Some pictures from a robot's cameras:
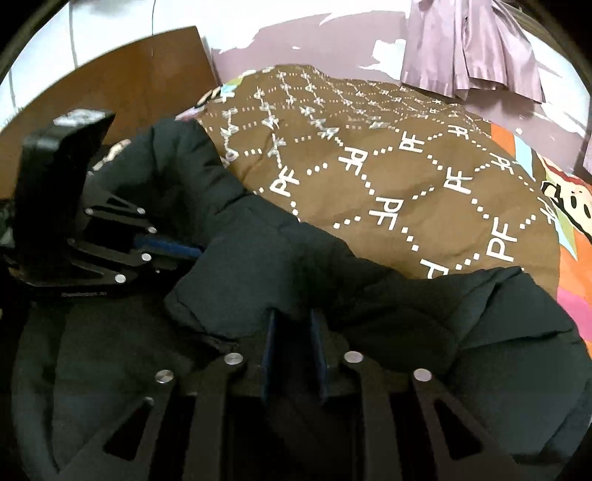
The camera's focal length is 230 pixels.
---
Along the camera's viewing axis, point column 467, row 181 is 147 millimeters out.
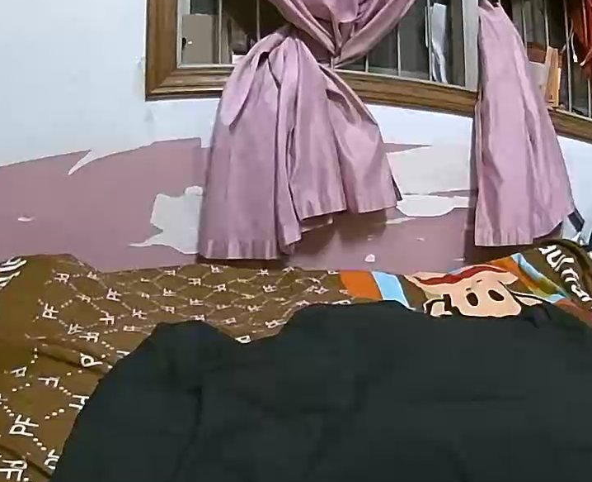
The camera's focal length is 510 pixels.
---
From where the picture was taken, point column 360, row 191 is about 1246 millimeters away.
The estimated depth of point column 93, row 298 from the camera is 850 millimeters.
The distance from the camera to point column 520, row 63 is 1345 millimeters.
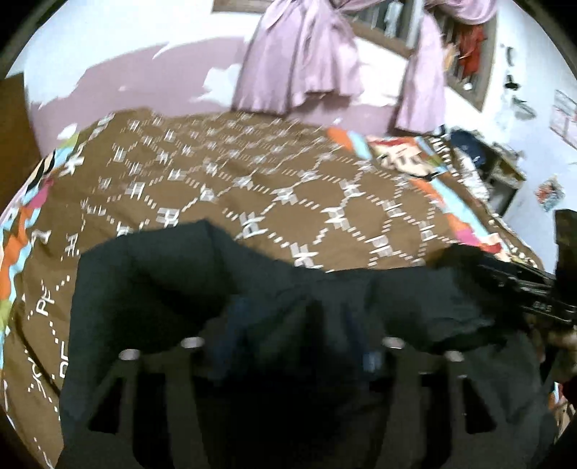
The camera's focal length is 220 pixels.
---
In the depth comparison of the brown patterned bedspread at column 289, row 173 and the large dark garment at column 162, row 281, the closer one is the large dark garment.
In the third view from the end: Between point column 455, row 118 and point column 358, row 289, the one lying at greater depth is point column 455, row 118.
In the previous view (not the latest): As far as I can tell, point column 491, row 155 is 1341 millimeters from the camera.
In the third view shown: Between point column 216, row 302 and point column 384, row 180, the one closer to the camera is point column 216, row 302.
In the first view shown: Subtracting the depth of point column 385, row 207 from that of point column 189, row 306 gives -49 millimeters.
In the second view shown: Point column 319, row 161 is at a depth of 1202 millimeters.
